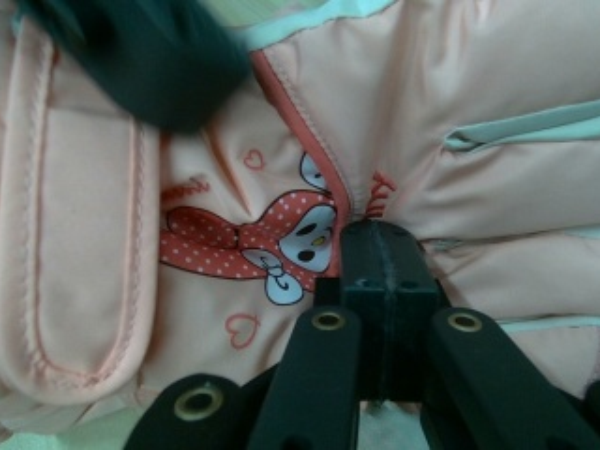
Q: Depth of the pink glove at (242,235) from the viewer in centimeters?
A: 11.1
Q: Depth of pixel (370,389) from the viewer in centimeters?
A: 8.0
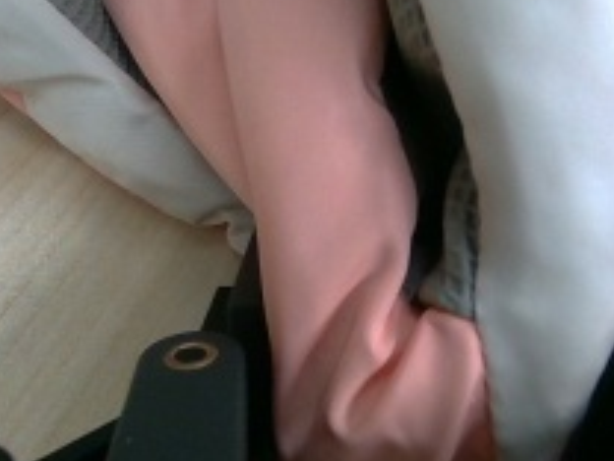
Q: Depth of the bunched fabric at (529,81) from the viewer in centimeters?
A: 5.8
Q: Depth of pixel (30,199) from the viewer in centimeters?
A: 10.6
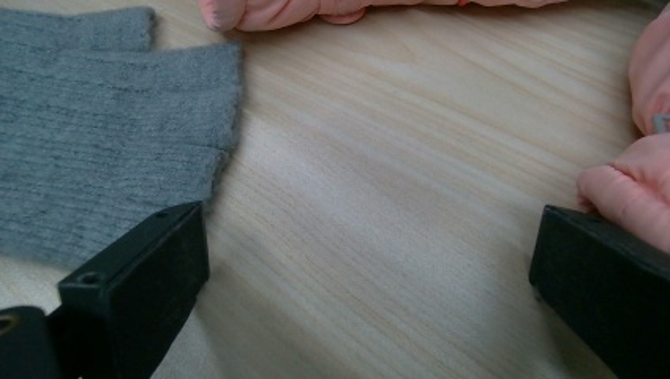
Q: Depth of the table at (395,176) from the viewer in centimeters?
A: 11.4
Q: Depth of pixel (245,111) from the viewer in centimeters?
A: 12.7
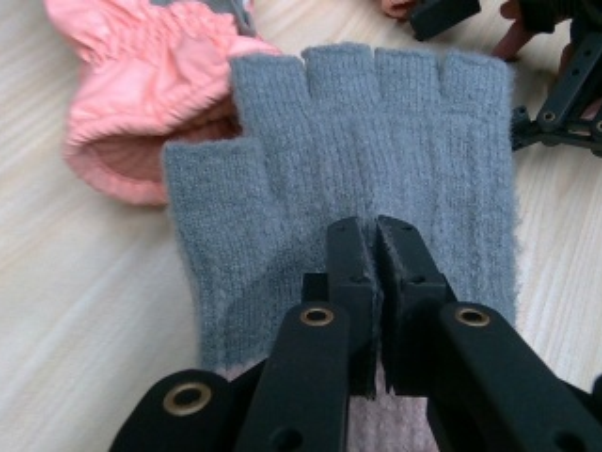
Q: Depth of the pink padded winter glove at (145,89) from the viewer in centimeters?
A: 14.8
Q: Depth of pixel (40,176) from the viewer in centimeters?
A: 17.6
